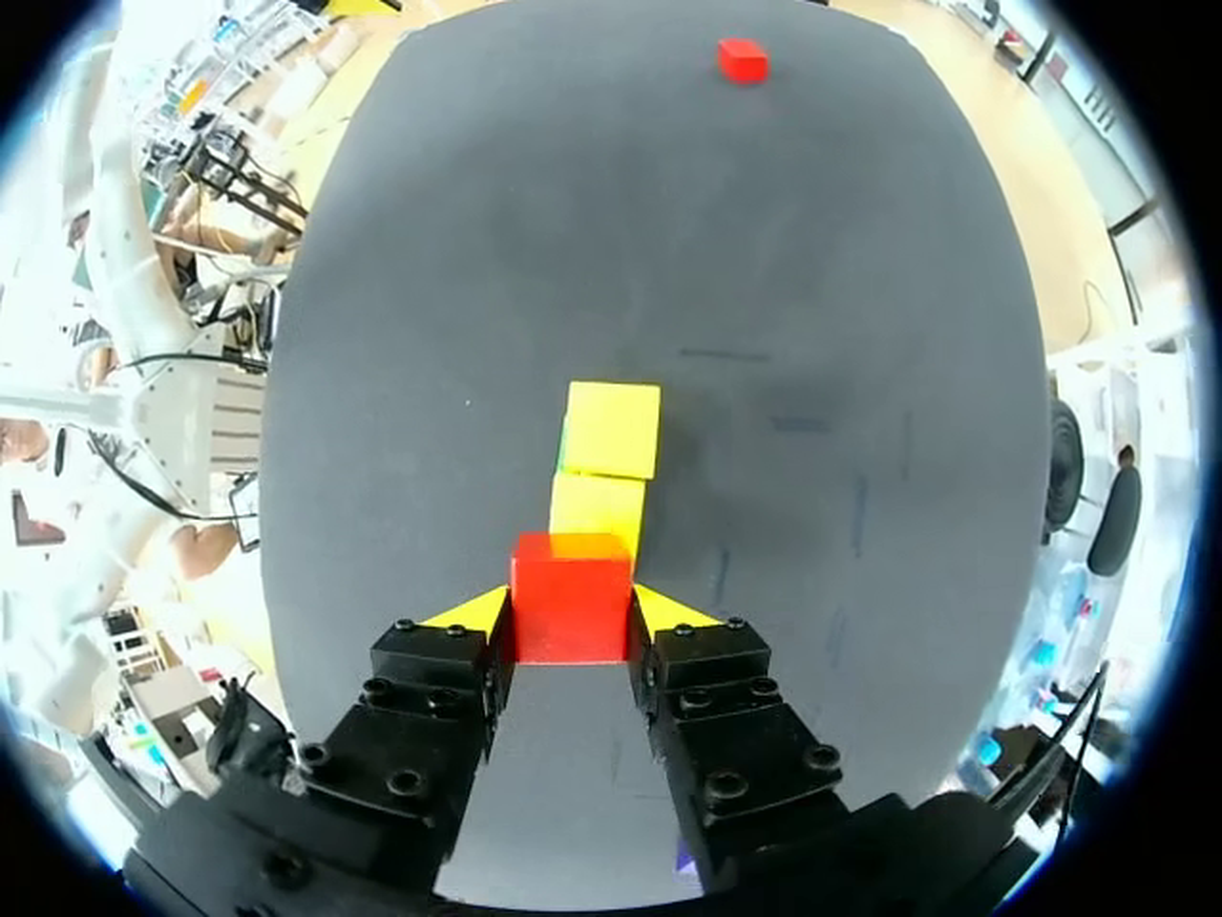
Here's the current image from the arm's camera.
Depth estimate for the yellow cube at (613,419), please. Give it in centimeters. No need to be exact.
Answer:
13
Tell me if the yellow cube at (613,419) would slide into a 7 cm opening without touching the sides.
Answer:
yep
What distance separates the red cube at (569,581) from the camera? Give it in centimeters. No need to be exact.
Answer:
9
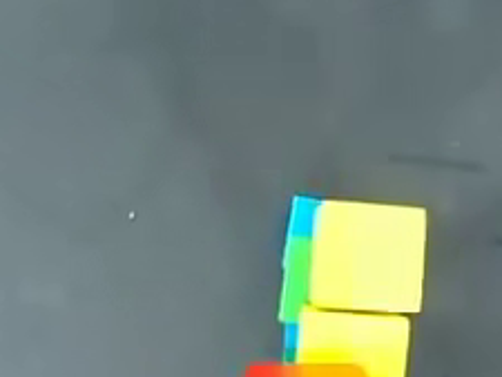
Depth estimate for the yellow cube at (369,248), please. Give it in centimeters. No need to be exact.
Answer:
13
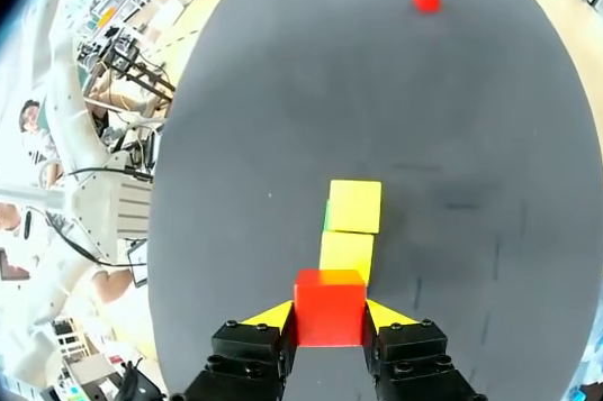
Depth estimate for the red cube at (329,298), please. Give it in centimeters. No need to be exact.
Answer:
9
